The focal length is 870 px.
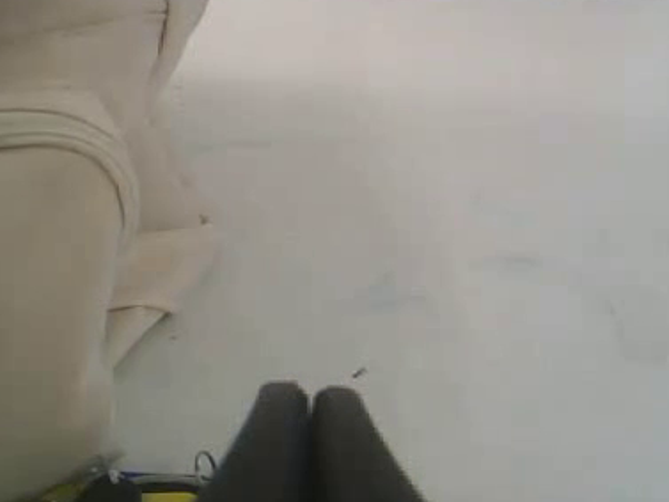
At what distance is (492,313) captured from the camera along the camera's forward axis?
398 mm

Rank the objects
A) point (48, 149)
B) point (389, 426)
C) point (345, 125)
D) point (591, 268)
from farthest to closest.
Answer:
1. point (345, 125)
2. point (591, 268)
3. point (389, 426)
4. point (48, 149)

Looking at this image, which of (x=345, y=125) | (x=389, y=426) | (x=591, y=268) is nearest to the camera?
(x=389, y=426)

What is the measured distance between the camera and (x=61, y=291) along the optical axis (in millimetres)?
248

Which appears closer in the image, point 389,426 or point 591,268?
point 389,426

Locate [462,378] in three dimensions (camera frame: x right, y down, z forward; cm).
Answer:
(5.3, 5.3, 36.6)

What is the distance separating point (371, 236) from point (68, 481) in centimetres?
20.3

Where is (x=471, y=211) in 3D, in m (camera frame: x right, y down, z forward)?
(0.072, -0.021, 0.462)

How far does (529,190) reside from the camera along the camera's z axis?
0.480 m

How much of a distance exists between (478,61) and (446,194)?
0.574 ft

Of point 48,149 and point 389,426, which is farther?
point 389,426

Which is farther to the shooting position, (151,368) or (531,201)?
(531,201)

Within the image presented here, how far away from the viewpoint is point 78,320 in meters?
0.257

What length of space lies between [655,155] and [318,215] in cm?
20.6

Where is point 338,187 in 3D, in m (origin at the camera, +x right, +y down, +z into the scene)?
(0.002, -0.035, 0.479)

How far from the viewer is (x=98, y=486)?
289mm

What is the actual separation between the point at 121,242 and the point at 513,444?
17.1cm

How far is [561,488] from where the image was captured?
0.325 meters

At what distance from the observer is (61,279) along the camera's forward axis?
0.247 meters

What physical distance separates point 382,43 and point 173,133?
0.624 feet

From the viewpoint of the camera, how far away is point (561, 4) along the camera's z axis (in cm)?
69.9

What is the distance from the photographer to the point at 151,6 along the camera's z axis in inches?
10.42

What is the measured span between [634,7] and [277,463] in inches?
26.90
